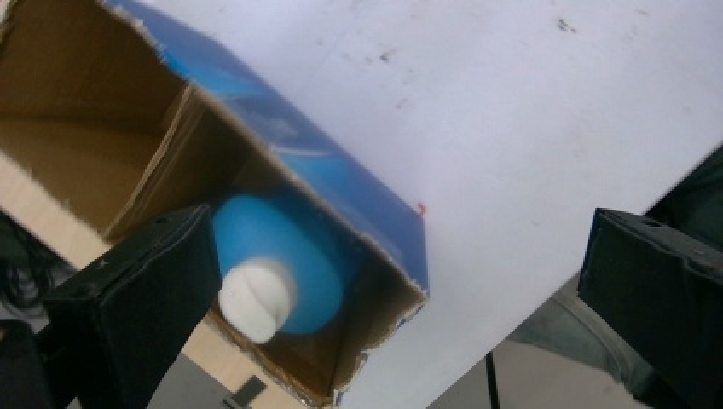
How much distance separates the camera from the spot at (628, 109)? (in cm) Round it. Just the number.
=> 30
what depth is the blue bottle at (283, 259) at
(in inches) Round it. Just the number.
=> 7
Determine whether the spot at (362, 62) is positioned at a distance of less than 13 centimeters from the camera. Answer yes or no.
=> No.
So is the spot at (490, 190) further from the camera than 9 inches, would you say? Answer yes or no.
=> Yes.
